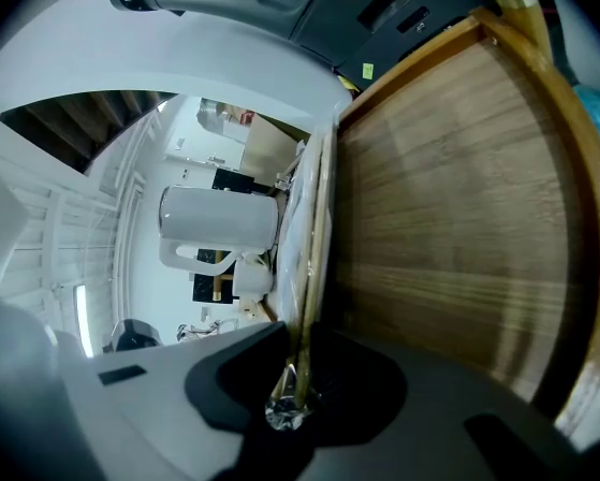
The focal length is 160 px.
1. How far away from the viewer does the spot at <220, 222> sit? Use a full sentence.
From where the picture was taken, the spot at <220, 222> is about 32.4 cm away.
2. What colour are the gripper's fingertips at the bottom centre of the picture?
The gripper's fingertips are black.
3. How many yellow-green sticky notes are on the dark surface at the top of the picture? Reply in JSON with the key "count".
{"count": 1}
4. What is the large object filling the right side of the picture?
It is a wooden tray or box with a raised rim.
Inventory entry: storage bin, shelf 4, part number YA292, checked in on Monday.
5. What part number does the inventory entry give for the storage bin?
The part number given for the storage bin is YA292.
